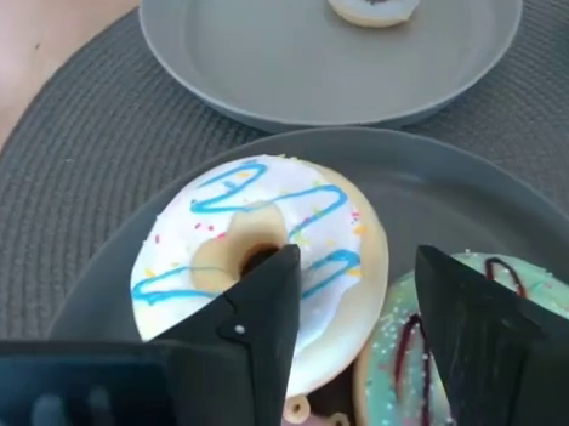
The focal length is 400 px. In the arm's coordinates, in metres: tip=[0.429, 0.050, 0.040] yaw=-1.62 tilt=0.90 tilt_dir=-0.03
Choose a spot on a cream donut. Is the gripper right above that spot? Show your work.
Cream donut: pixel (268, 202)
Going straight down, the gripper lands at: (360, 275)
Gap right in the picture: about -0.026 m
Gap up in the picture: about 0.023 m
Picture right, in the arm's axes = (cos(yaw), sin(yaw)) = (cos(-1.62), sin(-1.62)) = (-0.049, -0.999)
Picture up, in the arm's axes = (-sin(yaw), cos(yaw)) = (0.999, -0.049)
Move = gap right * picture right + gap up * picture up = -0.026 * (-0.049, -0.999) + 0.023 * (0.999, -0.049) = (0.024, 0.025) m
Goal = tip + move = (0.429, 0.050) + (0.024, 0.025) = (0.453, 0.075) m
Length of the move = sqrt(0.024^2 + 0.025^2) = 0.035 m
Lined up (within 0.02 m)? 0.035 >= 0.02, so no
